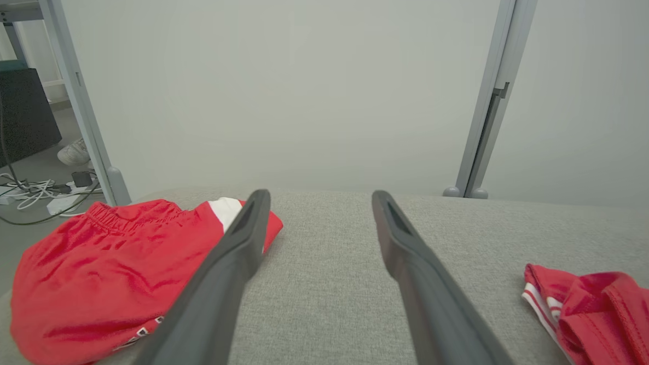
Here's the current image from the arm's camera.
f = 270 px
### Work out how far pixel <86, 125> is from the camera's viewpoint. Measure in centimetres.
77.0 centimetres

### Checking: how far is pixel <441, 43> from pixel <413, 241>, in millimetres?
607 millimetres

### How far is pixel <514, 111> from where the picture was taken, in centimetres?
59.5 centimetres

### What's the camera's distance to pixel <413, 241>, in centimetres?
7.9 centimetres

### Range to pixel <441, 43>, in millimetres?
551 millimetres

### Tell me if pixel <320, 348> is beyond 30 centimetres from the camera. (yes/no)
No

